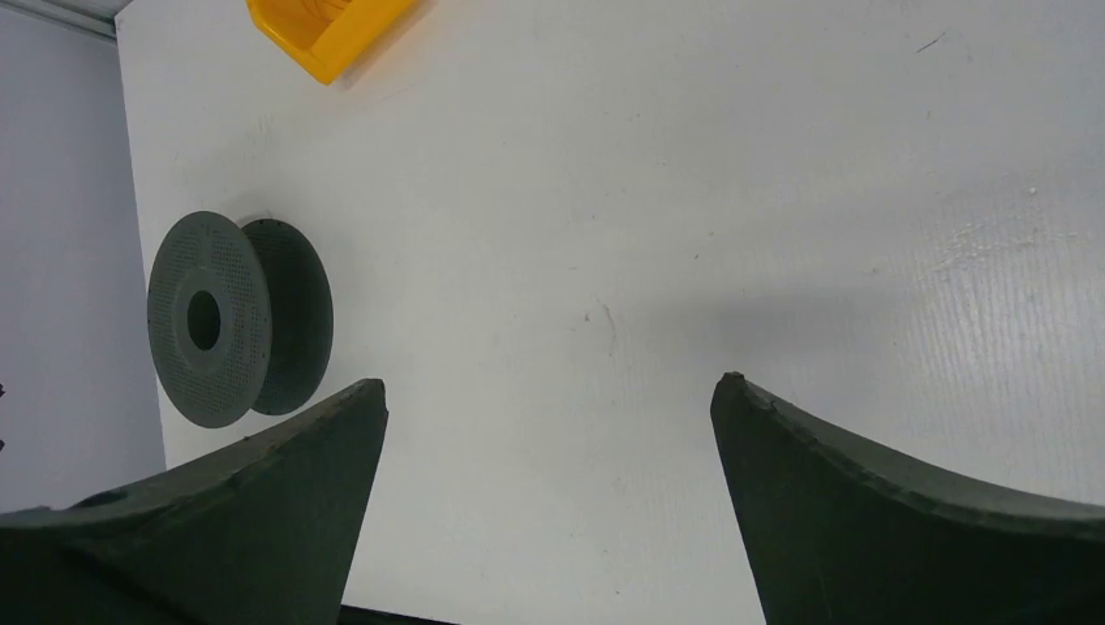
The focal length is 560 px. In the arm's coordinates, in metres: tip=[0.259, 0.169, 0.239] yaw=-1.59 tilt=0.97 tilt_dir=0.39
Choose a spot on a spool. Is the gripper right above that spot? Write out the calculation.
Spool: at (240, 306)
Spot straight below the gripper: (728, 332)
Error right in the picture ≈ -0.395 m
Error up in the picture ≈ 0.013 m
Picture right, in the arm's axes = (cos(yaw), sin(yaw)) = (cos(-1.59), sin(-1.59)) = (-0.019, -1.000)
Picture up, in the arm's axes = (-sin(yaw), cos(yaw)) = (1.000, -0.019)
Move = error right × picture right + error up × picture up = -0.395 × (-0.019, -1.000) + 0.013 × (1.000, -0.019) = (0.021, 0.395) m
Goal = tip + move = (0.259, 0.169) + (0.021, 0.395) = (0.280, 0.564) m
Length of the move = √(0.021² + 0.395²) = 0.396 m
Lined up (within 0.02 m)? 0.396 ≥ 0.02, so no
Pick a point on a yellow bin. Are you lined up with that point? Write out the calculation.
Yellow bin: at (335, 42)
Spot straight below the gripper: (728, 332)
Error right in the picture ≈ -0.300 m
Error up in the picture ≈ 0.228 m
Picture right, in the arm's axes = (cos(yaw), sin(yaw)) = (cos(-1.59), sin(-1.59)) = (-0.019, -1.000)
Picture up, in the arm's axes = (-sin(yaw), cos(yaw)) = (1.000, -0.019)
Move = error right × picture right + error up × picture up = -0.300 × (-0.019, -1.000) + 0.228 × (1.000, -0.019) = (0.234, 0.296) m
Goal = tip + move = (0.259, 0.169) + (0.234, 0.296) = (0.493, 0.465) m
Length of the move = √(0.234² + 0.296²) = 0.377 m
Lined up (within 0.02 m)? 0.377 ≥ 0.02, so no
